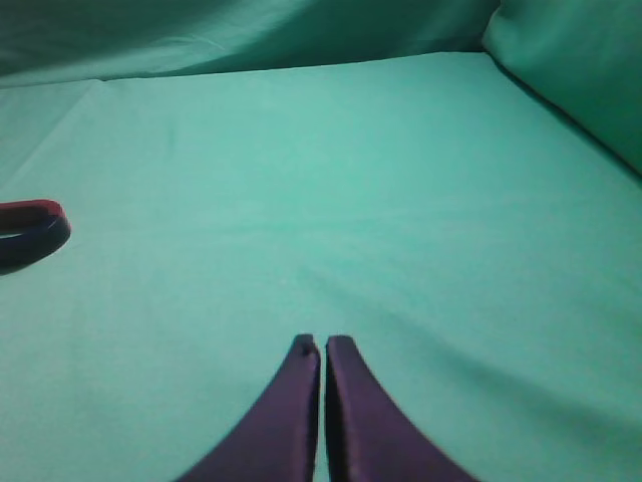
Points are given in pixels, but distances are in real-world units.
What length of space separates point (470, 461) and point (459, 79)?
46.0 cm

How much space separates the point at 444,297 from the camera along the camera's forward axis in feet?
1.052

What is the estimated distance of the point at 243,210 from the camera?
0.405 meters

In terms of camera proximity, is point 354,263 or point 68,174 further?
point 68,174

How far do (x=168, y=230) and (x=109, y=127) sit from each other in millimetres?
217

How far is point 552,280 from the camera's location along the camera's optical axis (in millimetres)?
327

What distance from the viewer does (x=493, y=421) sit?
0.831 ft

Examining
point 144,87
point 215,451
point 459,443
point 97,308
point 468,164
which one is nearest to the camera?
point 215,451

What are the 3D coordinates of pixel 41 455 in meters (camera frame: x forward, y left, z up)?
(0.247, 0.140, -0.116)

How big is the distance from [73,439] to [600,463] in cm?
25.9

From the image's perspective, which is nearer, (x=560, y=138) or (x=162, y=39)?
(x=560, y=138)

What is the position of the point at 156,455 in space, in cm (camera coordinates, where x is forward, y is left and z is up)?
(24.5, 8.2, -11.5)

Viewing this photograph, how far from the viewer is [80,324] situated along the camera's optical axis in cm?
31.4

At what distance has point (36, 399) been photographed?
0.272m

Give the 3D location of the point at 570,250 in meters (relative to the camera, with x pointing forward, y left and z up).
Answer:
(0.349, -0.174, -0.019)

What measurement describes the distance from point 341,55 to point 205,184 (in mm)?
325

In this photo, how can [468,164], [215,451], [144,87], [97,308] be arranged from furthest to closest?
[144,87]
[468,164]
[97,308]
[215,451]

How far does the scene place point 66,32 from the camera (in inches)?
26.06

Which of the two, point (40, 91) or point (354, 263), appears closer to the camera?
point (354, 263)

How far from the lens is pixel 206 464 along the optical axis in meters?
0.066

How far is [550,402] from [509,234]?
0.450 feet

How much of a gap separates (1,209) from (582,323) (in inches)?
16.46

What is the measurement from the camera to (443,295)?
0.322m
